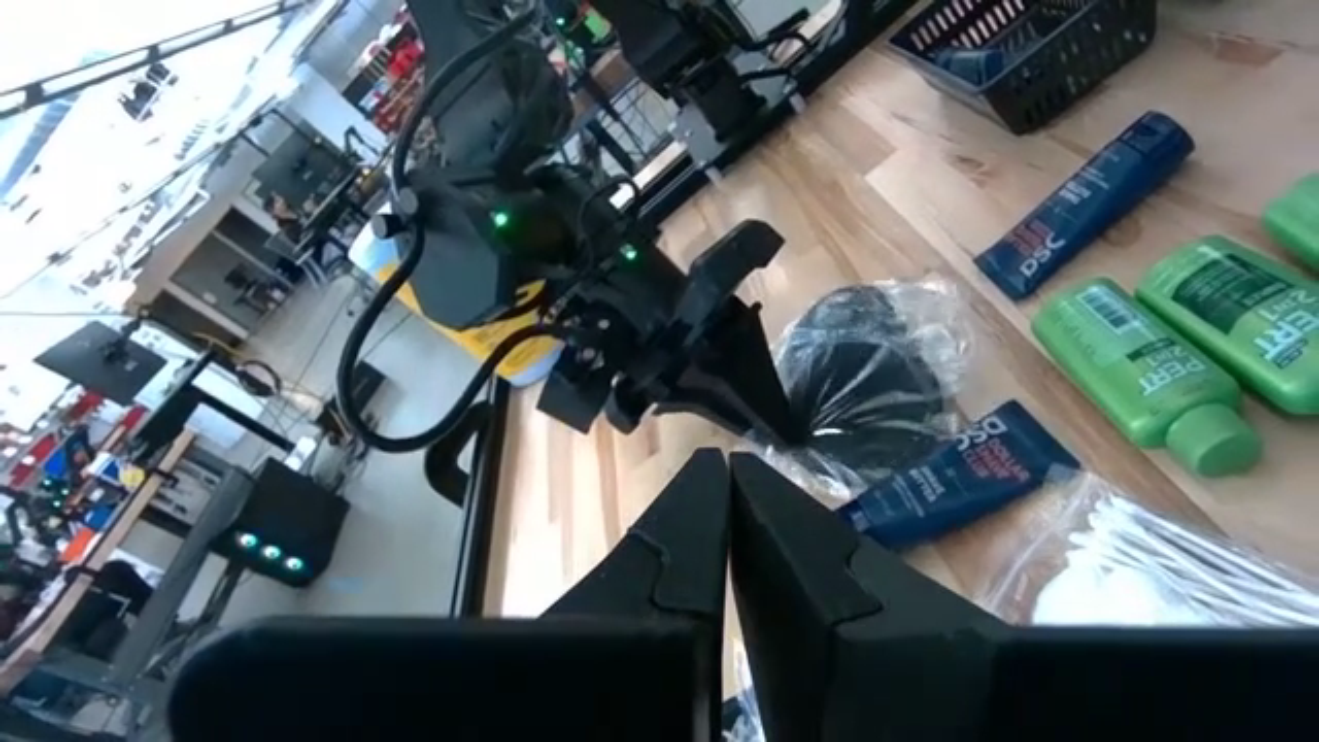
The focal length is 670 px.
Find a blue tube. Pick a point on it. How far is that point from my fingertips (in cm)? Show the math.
Where the fingertips would meet: pixel (726, 494), depth ≈ 11.0 cm
Blue tube: pixel (1134, 165), depth ≈ 31.5 cm
Ahead = object depth − fingertip depth = 31.5 − 11.0 = 20.5 cm
Right of the fingertips ≈ 21.4 cm
Down from the fingertips ≈ -12.0 cm
Straight-line distance = √(ahead² + right² + down²) = √(20.5² + 21.4² + (-12.0)²) = 32.0 cm
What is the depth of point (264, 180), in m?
5.05
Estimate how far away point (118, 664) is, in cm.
279.3
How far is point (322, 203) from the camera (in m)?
5.29
